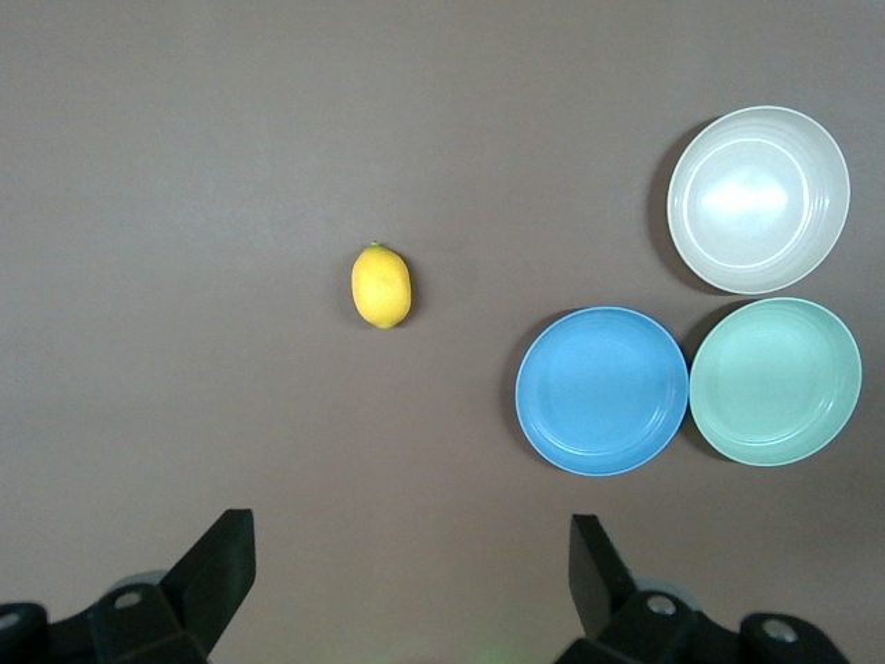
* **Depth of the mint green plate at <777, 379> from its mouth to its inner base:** 1.4cm
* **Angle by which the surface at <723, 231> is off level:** 1 deg
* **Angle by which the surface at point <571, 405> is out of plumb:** 89 deg
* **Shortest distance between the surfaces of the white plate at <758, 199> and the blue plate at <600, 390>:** 7.0cm
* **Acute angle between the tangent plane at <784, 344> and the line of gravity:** 88 deg
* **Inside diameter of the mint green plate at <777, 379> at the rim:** 18.4cm
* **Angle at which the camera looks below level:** 82 deg
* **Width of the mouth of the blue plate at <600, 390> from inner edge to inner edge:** 18.6cm
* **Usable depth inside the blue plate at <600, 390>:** 1.5cm
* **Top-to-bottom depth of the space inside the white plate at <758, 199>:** 1.4cm
